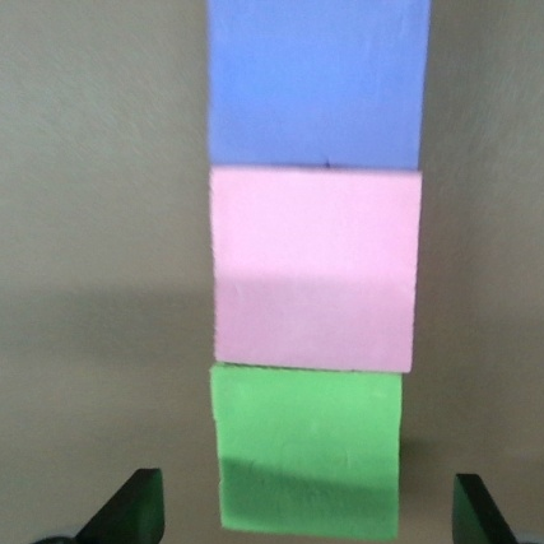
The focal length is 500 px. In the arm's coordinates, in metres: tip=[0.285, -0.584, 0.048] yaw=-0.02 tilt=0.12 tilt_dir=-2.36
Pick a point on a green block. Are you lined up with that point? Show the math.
Green block: at (307, 438)
Spot straight below the gripper: (309, 497)
Offset right in the image ≈ 0.002 m
Offset up in the image ≈ 0.024 m
Image right, in the arm's axes = (cos(yaw), sin(yaw)) = (cos(-0.02), sin(-0.02)) = (1.000, -0.020)
Image up, in the arm's axes = (-sin(yaw), cos(yaw)) = (0.020, 1.000)
Move = offset right × image right + offset up × image up = 0.002 × (1.000, -0.020) + 0.024 × (0.020, 1.000) = (0.002, 0.024) m
New position = tip + move = (0.285, -0.584) + (0.002, 0.024) = (0.287, -0.560) m
Length of the move = √(0.002² + 0.024²) = 0.024 m
Lined up (within 0.02 m)? 0.024 ≥ 0.02, so no
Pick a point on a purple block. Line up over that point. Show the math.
Purple block: at (315, 270)
Spot straight below the gripper: (309, 497)
Offset right in the image ≈ 0.005 m
Offset up in the image ≈ 0.076 m
Image right, in the arm's axes = (cos(yaw), sin(yaw)) = (cos(-0.02), sin(-0.02)) = (1.000, -0.020)
Image up, in the arm's axes = (-sin(yaw), cos(yaw)) = (0.020, 1.000)
Move = offset right × image right + offset up × image up = 0.005 × (1.000, -0.020) + 0.076 × (0.020, 1.000) = (0.007, 0.076) m
New position = tip + move = (0.285, -0.584) + (0.007, 0.076) = (0.292, -0.508) m
Length of the move = √(0.007² + 0.076²) = 0.076 m
Lined up before moving (within 0.02 m)? 0.076 ≥ 0.02, so no
